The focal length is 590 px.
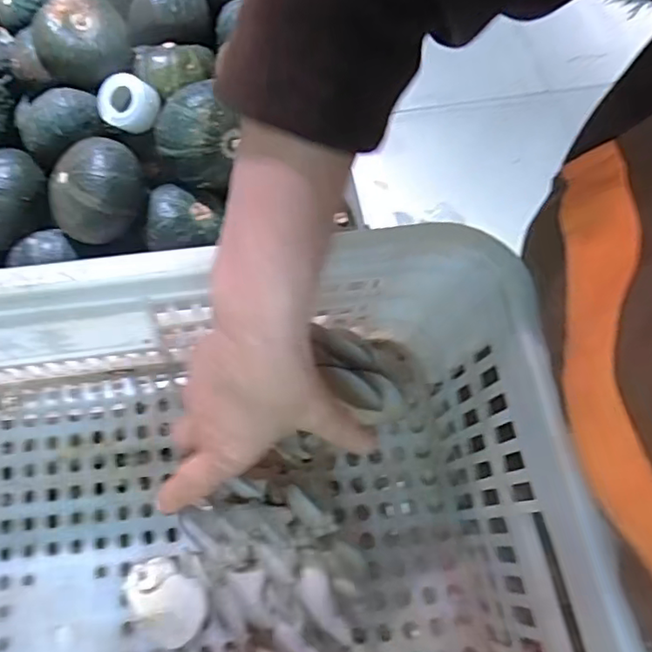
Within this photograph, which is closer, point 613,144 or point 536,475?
point 613,144

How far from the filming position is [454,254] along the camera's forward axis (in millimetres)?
350

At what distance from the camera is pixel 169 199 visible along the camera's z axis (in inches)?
21.12

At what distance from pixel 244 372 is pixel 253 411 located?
0.025 metres

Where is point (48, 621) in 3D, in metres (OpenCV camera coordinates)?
(-0.196, 0.208, 0.401)

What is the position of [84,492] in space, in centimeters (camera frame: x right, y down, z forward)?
(-18.5, 12.7, 43.3)

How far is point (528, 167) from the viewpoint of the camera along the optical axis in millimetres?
621

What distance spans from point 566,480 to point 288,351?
0.483 ft

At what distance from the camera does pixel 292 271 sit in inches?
11.29

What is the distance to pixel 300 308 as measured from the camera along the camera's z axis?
292 mm

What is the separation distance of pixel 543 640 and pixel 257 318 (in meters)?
0.242

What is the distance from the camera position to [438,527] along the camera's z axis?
18.30 inches

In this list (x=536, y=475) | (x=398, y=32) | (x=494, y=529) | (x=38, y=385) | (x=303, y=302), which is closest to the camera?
(x=398, y=32)

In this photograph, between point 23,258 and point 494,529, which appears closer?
point 494,529

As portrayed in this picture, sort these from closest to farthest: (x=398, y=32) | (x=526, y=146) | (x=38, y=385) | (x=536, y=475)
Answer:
(x=398, y=32)
(x=536, y=475)
(x=38, y=385)
(x=526, y=146)

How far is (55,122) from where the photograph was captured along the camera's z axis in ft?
1.696

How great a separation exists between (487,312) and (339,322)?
12.4 cm

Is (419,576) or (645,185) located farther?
(419,576)

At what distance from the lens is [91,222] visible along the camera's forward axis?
1.642ft

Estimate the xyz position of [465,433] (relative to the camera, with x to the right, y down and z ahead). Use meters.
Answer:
(0.089, 0.071, 0.427)

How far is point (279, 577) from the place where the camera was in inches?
14.73

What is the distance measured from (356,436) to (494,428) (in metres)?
0.081

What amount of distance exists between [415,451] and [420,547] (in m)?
0.069
